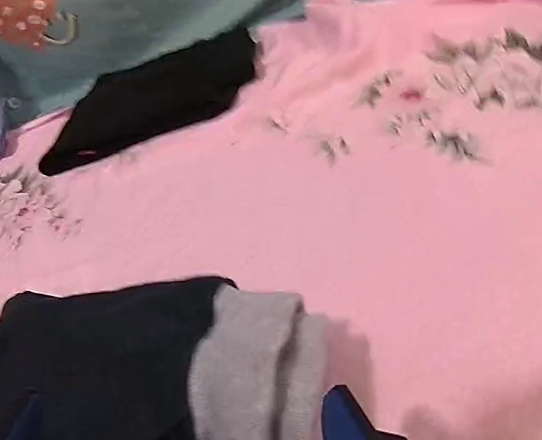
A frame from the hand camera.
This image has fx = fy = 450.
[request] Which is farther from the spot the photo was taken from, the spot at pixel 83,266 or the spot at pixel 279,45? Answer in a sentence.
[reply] The spot at pixel 279,45 lies farther out.
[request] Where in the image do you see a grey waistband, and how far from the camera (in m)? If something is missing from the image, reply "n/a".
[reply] 259,415, 0.134 m
